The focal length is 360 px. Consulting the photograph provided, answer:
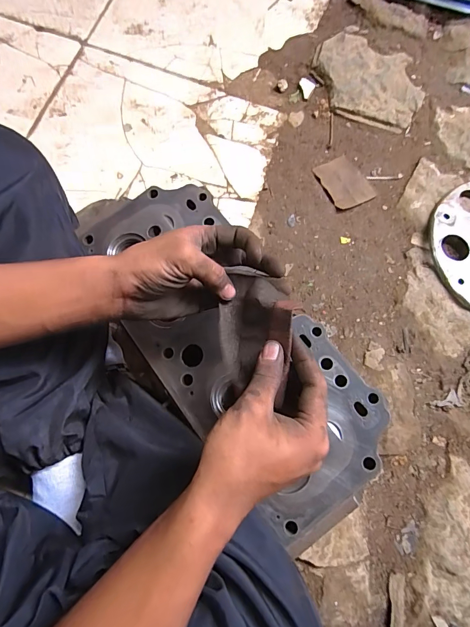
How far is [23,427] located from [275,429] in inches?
10.27

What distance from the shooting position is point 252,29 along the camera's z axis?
2.302 feet

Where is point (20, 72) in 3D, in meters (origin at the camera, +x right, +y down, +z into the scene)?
(-0.383, -0.431, 0.645)

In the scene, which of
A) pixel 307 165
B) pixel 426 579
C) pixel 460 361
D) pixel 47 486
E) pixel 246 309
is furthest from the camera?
pixel 307 165

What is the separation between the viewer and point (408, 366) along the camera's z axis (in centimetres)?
53.9

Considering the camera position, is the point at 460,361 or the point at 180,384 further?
the point at 460,361

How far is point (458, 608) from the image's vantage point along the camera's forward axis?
46.3 centimetres

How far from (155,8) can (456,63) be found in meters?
0.588

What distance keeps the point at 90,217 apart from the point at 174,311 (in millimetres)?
228

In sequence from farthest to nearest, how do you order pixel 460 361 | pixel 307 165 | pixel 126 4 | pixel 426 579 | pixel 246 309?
1. pixel 126 4
2. pixel 307 165
3. pixel 460 361
4. pixel 426 579
5. pixel 246 309

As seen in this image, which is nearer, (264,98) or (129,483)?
(129,483)

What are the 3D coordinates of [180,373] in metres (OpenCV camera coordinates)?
(-0.060, 0.065, 0.392)

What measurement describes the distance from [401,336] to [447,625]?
14.80 inches

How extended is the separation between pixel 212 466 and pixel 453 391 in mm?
444

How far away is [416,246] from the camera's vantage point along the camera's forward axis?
595 millimetres

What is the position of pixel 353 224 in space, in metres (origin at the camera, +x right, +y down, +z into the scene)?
(0.199, -0.149, 0.607)

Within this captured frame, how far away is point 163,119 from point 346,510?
0.657 metres

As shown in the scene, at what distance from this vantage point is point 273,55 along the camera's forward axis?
0.694m

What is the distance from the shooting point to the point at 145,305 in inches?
12.39

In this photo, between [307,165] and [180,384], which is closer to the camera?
[180,384]

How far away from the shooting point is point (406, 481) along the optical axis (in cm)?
50.6

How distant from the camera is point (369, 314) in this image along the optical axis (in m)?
0.561

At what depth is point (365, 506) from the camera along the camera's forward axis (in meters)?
0.496
